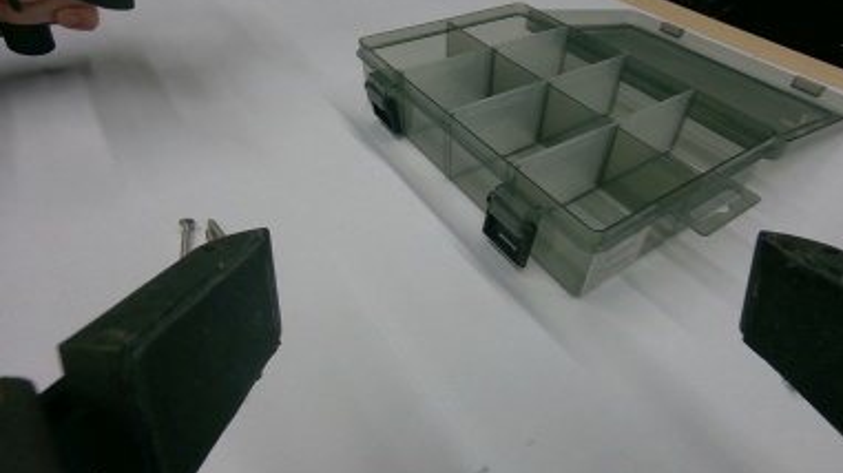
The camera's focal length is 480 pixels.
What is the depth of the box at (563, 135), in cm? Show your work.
Physical span ≈ 21.8 cm
Endpoints: (359, 53), (747, 209)
Span in pixels = √((747 - 359)² + (209 - 53)²) = 418 px
Distance = focal length · physical span / span in pixels = 480 · 21.8 / 418 = 25.0 cm
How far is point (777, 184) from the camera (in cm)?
26.7
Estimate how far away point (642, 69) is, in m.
0.28
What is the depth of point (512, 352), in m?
0.18
